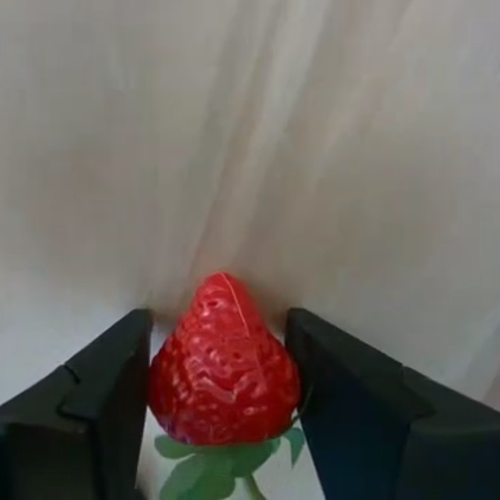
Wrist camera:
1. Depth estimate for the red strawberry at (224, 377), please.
0.084 metres.
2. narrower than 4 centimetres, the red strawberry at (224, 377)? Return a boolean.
True
